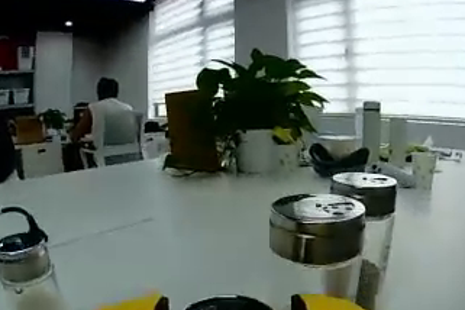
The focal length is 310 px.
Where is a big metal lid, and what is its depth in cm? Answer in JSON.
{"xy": [315, 231], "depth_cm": 13.8}
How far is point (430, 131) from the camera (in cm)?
181.8
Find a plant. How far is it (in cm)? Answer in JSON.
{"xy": [267, 94], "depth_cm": 84.0}
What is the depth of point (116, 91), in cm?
265.5
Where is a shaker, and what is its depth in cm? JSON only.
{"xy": [22, 257], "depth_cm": 16.1}
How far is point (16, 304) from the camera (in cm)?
16.1
